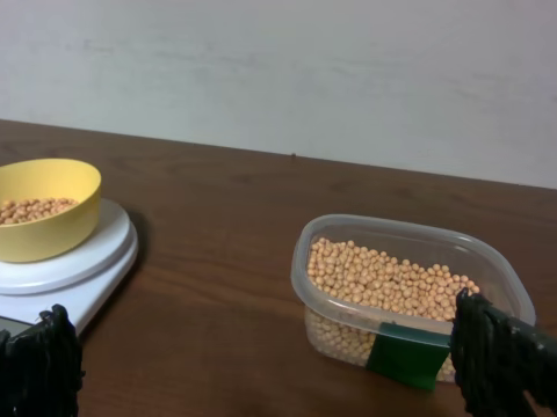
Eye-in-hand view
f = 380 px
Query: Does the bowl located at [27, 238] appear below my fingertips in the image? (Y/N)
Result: N.
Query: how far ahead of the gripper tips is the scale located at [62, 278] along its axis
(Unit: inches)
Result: Approx. 6.9 in.
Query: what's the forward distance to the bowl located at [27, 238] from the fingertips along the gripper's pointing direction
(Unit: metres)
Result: Around 0.173 m to go.
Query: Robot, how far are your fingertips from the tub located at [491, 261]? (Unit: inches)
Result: Looks like 10.5 in.
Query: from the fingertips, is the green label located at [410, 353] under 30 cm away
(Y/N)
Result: Y.
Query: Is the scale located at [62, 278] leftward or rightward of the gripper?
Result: Left, I think.
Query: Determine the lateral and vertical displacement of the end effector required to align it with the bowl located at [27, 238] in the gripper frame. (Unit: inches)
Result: To line the gripper up with the bowl located at [27, 238] in its own frame, it should move 6.8 in left and 2.6 in down.
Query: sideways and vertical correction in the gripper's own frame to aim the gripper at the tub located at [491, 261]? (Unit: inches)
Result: To center the tub located at [491, 261] on the tool axis, the gripper moves 7.2 in right and 3.4 in down.
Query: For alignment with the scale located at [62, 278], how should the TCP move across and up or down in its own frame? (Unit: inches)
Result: The gripper should go 6.1 in left and 4.1 in down.
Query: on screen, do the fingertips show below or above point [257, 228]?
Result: The fingertips appear below point [257, 228] in the photo.
